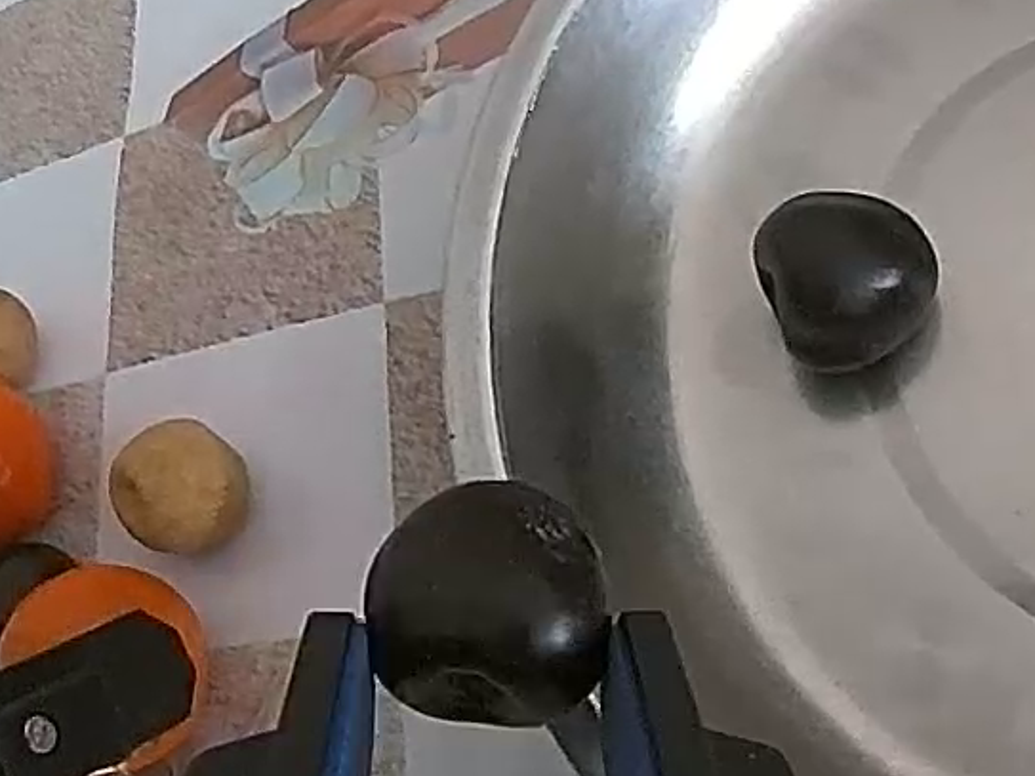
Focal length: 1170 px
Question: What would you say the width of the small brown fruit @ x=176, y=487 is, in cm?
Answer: 2.5 cm

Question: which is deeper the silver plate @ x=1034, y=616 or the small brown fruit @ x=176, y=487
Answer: The small brown fruit

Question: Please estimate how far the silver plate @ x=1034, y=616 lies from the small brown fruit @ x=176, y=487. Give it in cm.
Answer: 14.3 cm

